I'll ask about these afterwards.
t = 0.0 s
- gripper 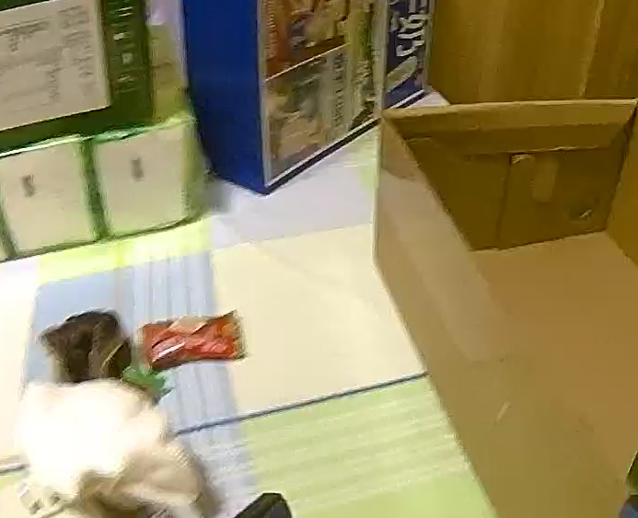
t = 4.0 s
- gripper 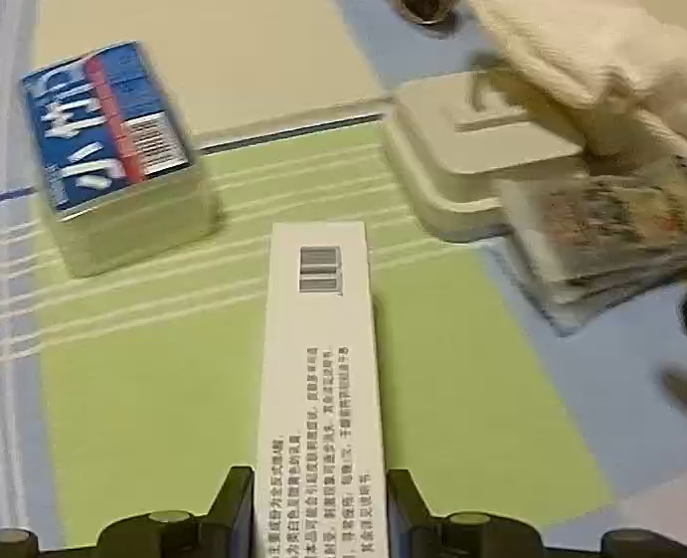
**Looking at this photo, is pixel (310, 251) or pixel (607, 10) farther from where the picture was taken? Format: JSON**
{"estimate": "pixel (607, 10)"}

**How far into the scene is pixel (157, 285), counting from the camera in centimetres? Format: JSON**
{"estimate_cm": 23.9}

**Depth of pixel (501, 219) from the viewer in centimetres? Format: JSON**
{"estimate_cm": 24.8}

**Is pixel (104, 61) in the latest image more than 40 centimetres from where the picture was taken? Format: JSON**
{"estimate": false}

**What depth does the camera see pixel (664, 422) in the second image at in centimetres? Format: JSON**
{"estimate_cm": 20.9}

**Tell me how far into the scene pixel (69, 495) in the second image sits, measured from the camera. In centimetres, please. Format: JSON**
{"estimate_cm": 19.1}

